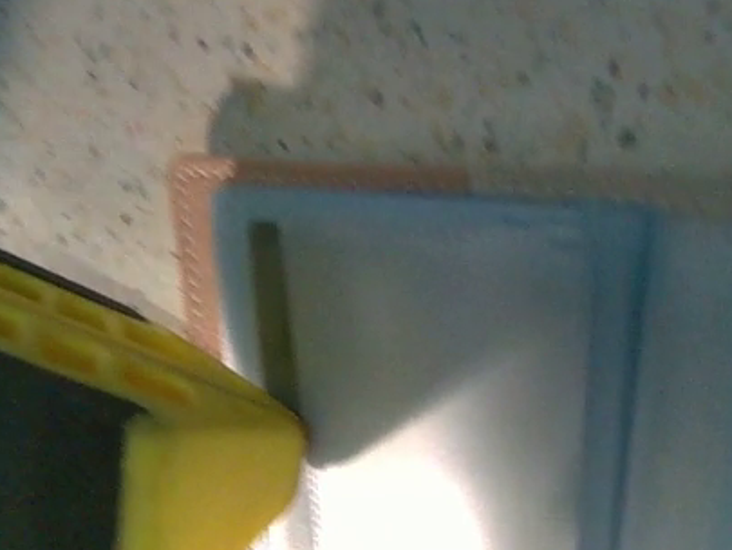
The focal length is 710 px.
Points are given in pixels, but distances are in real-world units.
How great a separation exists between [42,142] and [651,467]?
0.448 feet

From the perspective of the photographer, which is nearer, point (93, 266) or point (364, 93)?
point (364, 93)

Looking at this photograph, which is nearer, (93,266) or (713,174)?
(713,174)

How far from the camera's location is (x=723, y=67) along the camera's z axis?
3.17 inches

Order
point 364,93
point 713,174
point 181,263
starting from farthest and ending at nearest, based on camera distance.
point 181,263 → point 364,93 → point 713,174

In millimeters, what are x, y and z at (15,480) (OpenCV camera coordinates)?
(-40, 24, 80)

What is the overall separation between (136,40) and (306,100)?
0.129ft

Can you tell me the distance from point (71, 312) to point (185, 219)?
0.03 m

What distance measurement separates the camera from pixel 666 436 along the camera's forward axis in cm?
9.4

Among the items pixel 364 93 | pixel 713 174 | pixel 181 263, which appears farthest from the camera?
pixel 181 263

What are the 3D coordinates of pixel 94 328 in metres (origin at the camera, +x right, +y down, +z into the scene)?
(-0.042, 0.008, 0.111)

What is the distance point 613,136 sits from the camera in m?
0.09

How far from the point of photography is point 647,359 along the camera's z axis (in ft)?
0.31

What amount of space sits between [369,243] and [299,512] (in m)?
0.06

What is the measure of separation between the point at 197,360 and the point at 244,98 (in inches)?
1.76

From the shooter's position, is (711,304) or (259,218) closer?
(711,304)

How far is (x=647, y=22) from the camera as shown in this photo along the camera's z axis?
84mm

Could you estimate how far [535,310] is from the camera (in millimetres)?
101

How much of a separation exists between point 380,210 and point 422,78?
0.069 feet

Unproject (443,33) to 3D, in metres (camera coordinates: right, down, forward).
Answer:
(0.011, -0.033, 0.099)

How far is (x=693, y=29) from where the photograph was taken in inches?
3.21

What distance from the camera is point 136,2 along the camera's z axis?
12.9 cm

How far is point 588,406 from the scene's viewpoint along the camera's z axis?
100mm
